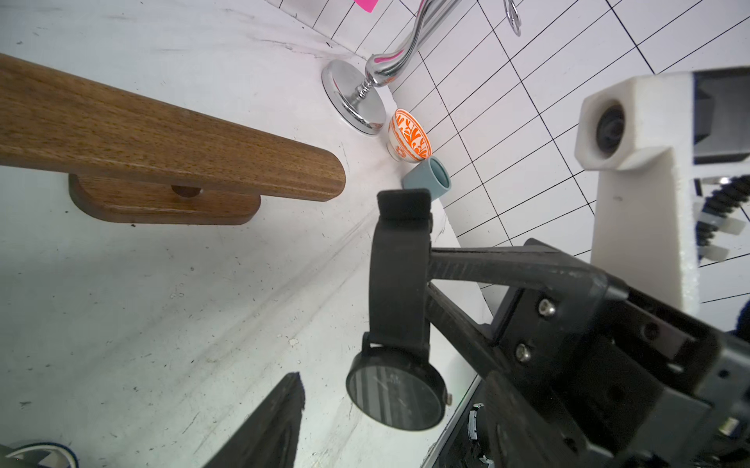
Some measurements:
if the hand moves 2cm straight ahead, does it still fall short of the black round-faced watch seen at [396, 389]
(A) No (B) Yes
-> A
